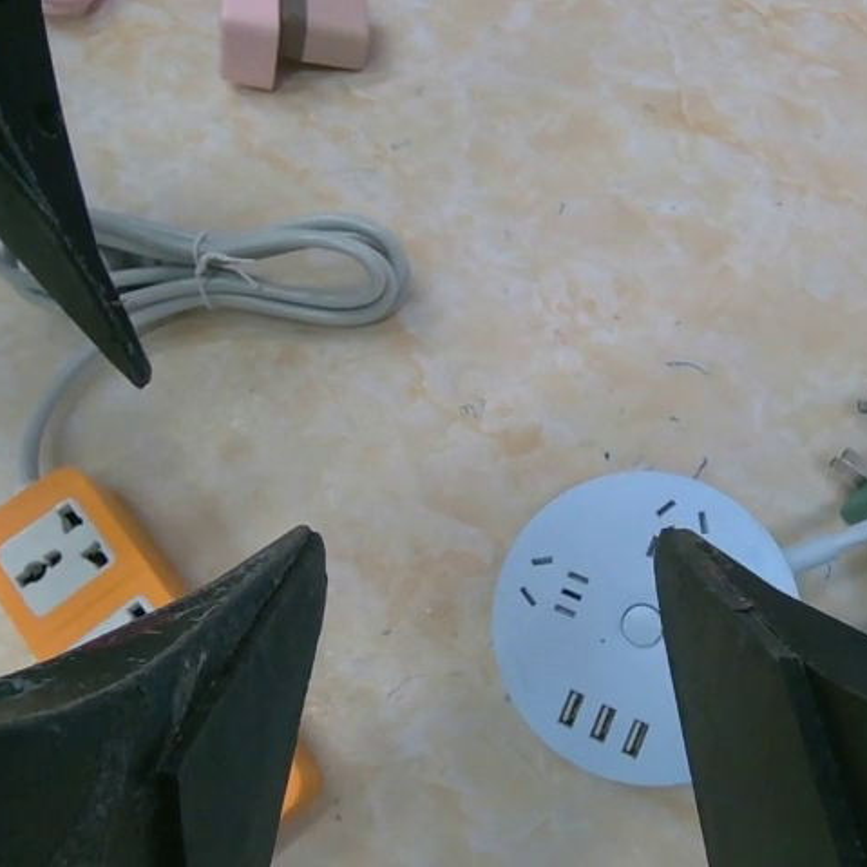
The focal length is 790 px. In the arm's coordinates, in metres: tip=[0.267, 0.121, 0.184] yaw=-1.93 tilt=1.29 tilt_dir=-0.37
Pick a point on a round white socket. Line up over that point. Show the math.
Round white socket: pixel (576, 603)
Going straight down, the gripper lands at: (482, 669)
Gap right in the image: about 0.032 m
Gap up in the image: about 0.017 m
Image right, in the arm's axes = (cos(yaw), sin(yaw)) = (cos(-1.93), sin(-1.93)) = (-0.352, -0.936)
Image up, in the arm's axes = (-sin(yaw), cos(yaw)) = (0.936, -0.352)
Move = gap right * image right + gap up * image up = 0.032 * (-0.352, -0.936) + 0.017 * (0.936, -0.352) = (0.005, -0.036) m
Goal = tip + move = (0.267, 0.121) + (0.005, -0.036) = (0.272, 0.085) m
Length of the move = sqrt(0.005^2 + (-0.036)^2) = 0.036 m
Lined up before the move (within 0.02 m)? 0.036 >= 0.02, so no
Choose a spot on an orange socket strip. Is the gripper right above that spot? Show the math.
Orange socket strip: pixel (76, 569)
Going straight down, the gripper lands at: (482, 669)
Gap right in the image: about -0.150 m
Gap up in the image: about 0.030 m
Image right, in the arm's axes = (cos(yaw), sin(yaw)) = (cos(-1.93), sin(-1.93)) = (-0.352, -0.936)
Image up, in the arm's axes = (-sin(yaw), cos(yaw)) = (0.936, -0.352)
Move = gap right * image right + gap up * image up = -0.150 * (-0.352, -0.936) + 0.030 * (0.936, -0.352) = (0.081, 0.130) m
Goal = tip + move = (0.267, 0.121) + (0.081, 0.130) = (0.348, 0.251) m
Length of the move = sqrt(0.081^2 + 0.130^2) = 0.153 m
Lined up (within 0.02 m)? 0.153 >= 0.02, so no
